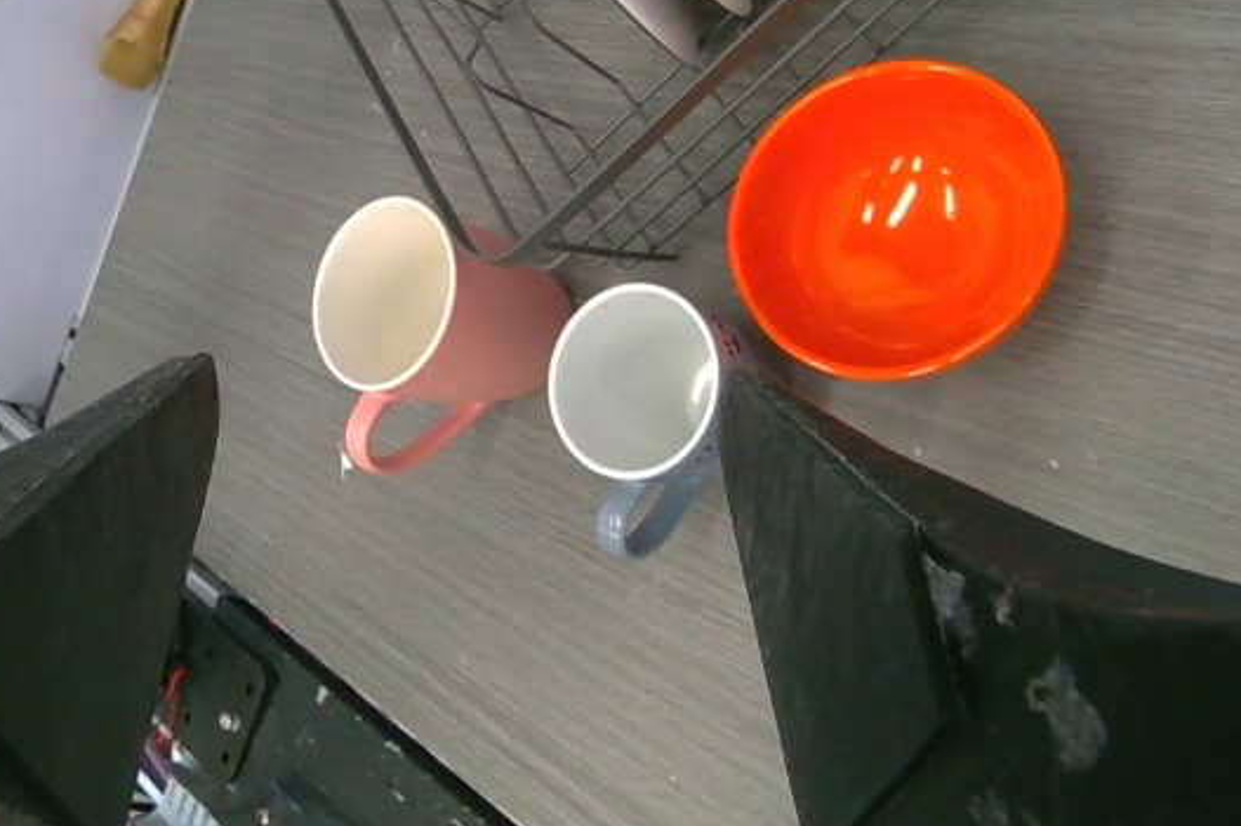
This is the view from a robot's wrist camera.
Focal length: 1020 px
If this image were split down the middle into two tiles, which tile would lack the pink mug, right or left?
Right.

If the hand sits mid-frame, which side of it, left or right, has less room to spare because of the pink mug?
Left.

